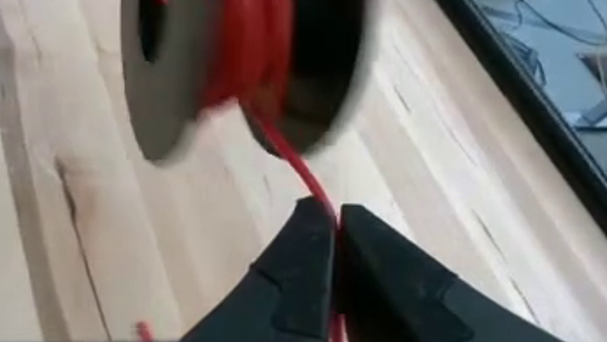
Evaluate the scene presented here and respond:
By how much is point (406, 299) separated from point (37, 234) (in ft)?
0.49

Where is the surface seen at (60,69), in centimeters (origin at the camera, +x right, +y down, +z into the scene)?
(-9.8, -4.1, 22.3)

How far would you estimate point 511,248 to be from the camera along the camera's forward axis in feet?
1.06

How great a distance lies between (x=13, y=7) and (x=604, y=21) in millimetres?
4099

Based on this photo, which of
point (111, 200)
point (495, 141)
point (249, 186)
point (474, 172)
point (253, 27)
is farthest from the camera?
point (495, 141)

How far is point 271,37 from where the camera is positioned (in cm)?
10.6

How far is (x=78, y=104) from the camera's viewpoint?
0.717 ft

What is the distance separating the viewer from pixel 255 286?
71mm

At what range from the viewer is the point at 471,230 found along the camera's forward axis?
312 mm

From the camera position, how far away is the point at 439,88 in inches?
15.37

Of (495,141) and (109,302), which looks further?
(495,141)

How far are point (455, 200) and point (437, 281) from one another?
0.25 metres

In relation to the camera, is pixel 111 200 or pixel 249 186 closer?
pixel 111 200

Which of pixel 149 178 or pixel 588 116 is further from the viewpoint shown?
pixel 588 116

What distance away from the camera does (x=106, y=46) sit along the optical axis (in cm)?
24.4

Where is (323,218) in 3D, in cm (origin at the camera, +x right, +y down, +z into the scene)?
(0.3, 0.8, 9.8)

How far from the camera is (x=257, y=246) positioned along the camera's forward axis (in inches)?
8.96

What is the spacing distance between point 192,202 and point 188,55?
12.3 centimetres

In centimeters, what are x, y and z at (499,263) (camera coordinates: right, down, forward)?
(10.3, 4.9, 30.8)

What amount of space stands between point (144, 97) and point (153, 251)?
0.09 meters

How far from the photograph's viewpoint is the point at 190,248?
210 millimetres

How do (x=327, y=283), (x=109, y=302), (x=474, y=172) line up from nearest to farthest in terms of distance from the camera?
(x=327, y=283), (x=109, y=302), (x=474, y=172)

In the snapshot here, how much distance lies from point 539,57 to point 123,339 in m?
2.95
